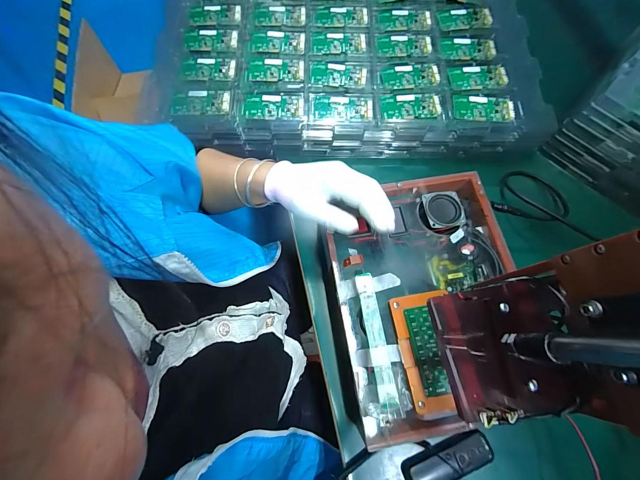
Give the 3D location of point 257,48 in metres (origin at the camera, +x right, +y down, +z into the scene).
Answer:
(-0.112, -0.342, 0.496)

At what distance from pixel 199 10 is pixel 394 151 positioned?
1.476 feet

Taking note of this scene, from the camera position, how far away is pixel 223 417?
0.22 meters

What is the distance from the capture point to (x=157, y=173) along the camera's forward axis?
279mm

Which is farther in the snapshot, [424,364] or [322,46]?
[322,46]

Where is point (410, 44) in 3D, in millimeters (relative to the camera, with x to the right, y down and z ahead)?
(164, -355, 505)

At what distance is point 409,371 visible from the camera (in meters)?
0.31

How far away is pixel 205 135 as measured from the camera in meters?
0.46

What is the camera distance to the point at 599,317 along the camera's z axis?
0.19m

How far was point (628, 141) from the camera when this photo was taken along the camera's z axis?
429 mm

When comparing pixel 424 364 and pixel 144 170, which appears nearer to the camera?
pixel 144 170

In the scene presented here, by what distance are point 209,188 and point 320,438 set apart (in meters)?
0.48

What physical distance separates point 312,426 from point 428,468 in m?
0.22

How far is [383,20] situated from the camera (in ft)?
1.71

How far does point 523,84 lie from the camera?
0.47m

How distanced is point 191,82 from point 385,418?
0.57m

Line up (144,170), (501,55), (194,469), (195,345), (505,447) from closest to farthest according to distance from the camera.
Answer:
(194,469) < (195,345) < (144,170) < (505,447) < (501,55)

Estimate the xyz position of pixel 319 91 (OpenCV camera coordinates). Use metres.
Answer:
(-0.001, -0.253, 0.474)

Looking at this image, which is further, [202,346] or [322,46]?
[322,46]

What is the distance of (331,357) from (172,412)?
0.813 feet

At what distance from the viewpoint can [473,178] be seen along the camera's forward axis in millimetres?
407

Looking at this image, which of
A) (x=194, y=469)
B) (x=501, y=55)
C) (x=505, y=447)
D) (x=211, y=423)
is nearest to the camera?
(x=194, y=469)

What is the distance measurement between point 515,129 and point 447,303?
0.32 m
